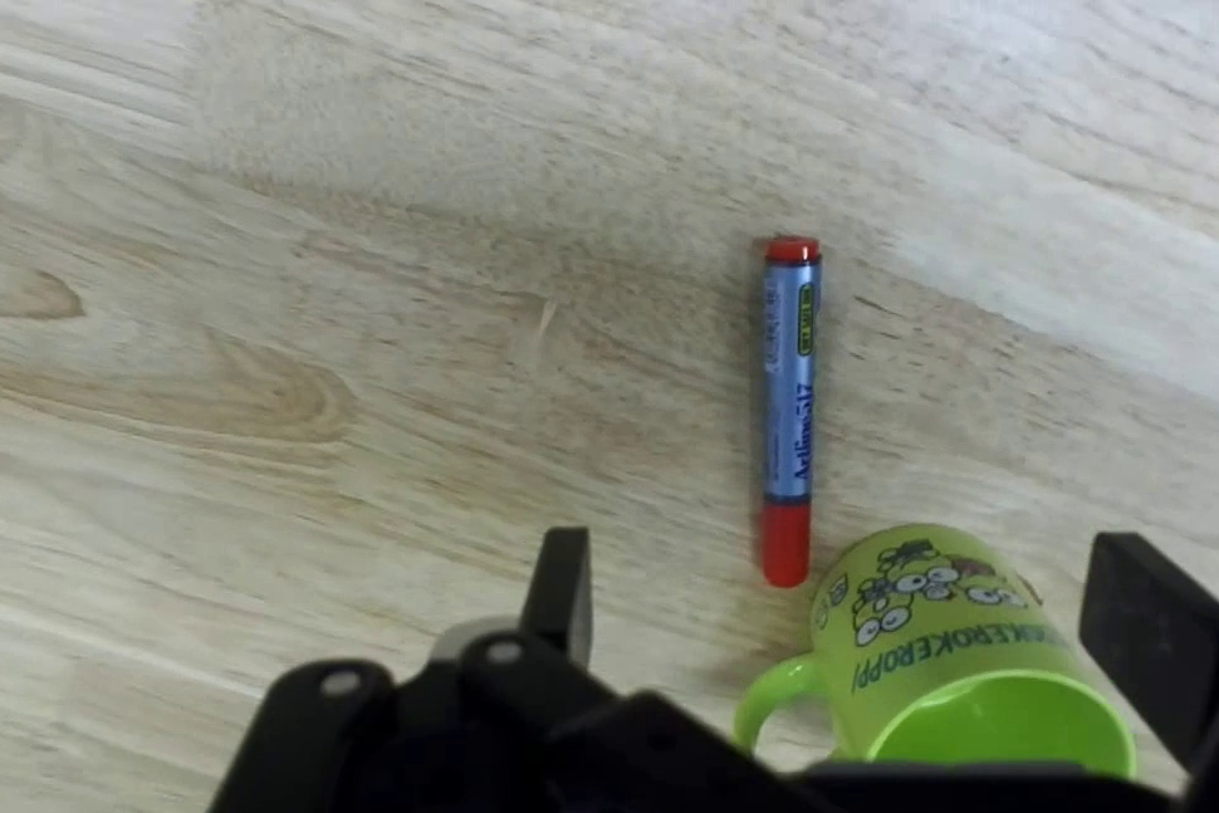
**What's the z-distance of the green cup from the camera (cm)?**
28.7

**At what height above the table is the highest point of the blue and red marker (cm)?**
1.9

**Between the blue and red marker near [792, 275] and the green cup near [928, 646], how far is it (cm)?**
12.5

